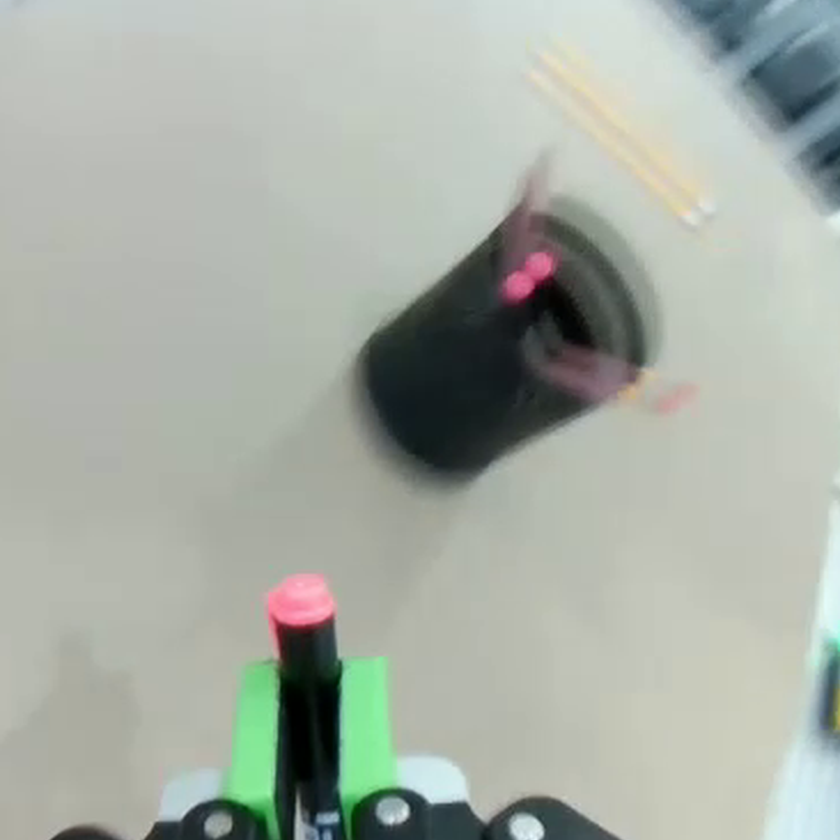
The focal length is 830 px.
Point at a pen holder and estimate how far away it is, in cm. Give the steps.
Location: (455, 386)
Endpoints: (449, 274), (572, 416)
Size in the image = √((572 - 449)² + (416 - 274)²) = 188 px
True size ≈ 7.2 cm
Depth = focal length × true size / size in the image = 830 × 7.2 / 188 = 31.8 cm
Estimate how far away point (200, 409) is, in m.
0.331
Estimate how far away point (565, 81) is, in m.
0.526
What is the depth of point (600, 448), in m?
0.430
